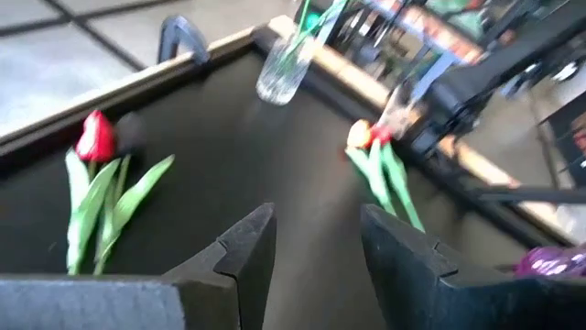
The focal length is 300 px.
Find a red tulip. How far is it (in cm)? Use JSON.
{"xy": [96, 145], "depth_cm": 28.6}
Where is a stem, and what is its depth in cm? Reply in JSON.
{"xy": [124, 164], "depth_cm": 30.5}
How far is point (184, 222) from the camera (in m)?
0.309
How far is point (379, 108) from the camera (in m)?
0.590
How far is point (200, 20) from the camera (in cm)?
222.4
